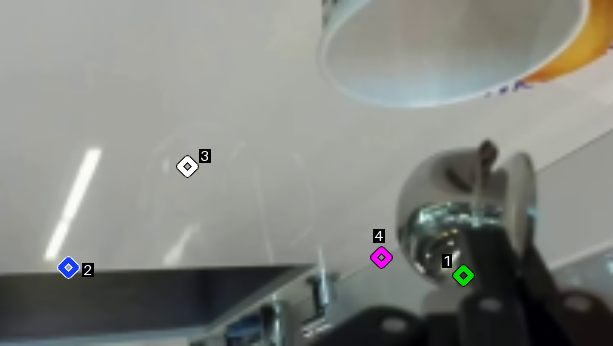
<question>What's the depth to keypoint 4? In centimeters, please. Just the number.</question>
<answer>89.3</answer>
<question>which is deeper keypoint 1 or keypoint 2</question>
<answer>keypoint 2</answer>
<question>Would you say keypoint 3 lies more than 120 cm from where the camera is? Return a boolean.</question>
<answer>False</answer>
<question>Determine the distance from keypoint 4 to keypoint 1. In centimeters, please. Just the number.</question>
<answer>75.1</answer>
